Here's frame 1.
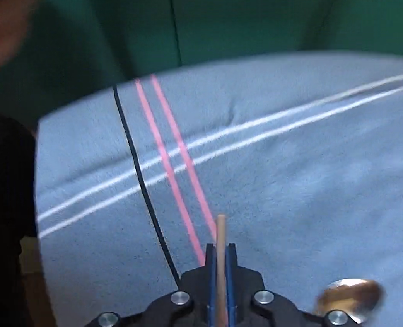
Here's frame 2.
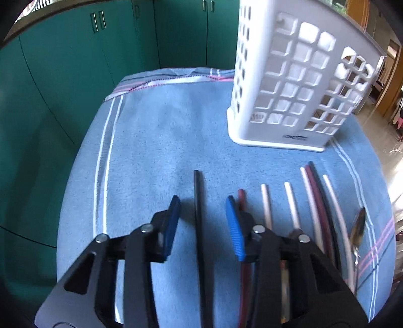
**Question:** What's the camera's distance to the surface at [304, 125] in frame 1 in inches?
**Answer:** 6.5

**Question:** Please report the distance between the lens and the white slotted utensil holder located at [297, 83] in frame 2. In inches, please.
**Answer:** 3.7

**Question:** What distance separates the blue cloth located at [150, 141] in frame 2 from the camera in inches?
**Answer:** 6.4

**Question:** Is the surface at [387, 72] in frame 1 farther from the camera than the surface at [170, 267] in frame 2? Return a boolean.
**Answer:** true

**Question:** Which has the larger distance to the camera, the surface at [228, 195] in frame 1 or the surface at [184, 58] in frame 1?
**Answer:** surface at [184, 58] in frame 1

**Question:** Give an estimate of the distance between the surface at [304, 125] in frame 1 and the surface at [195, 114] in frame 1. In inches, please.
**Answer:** 3.2

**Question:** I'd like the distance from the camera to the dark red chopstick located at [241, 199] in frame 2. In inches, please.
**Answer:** 5.1

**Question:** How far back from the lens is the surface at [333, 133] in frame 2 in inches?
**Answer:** 5.2

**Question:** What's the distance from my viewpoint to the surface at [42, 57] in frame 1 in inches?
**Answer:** 17.3

